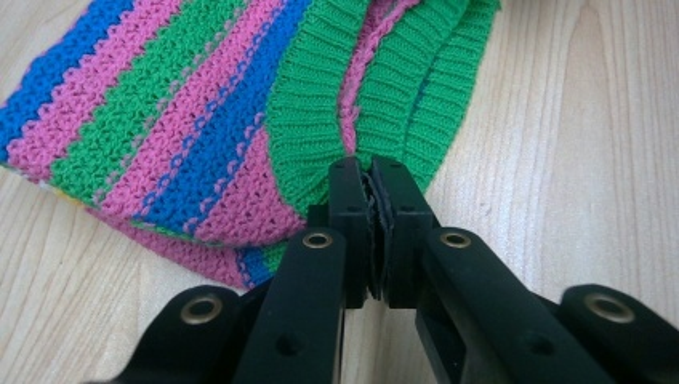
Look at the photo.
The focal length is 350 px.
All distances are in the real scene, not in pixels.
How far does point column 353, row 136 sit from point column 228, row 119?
1.5 inches
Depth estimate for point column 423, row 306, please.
3.0 inches
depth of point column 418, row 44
4.6 inches
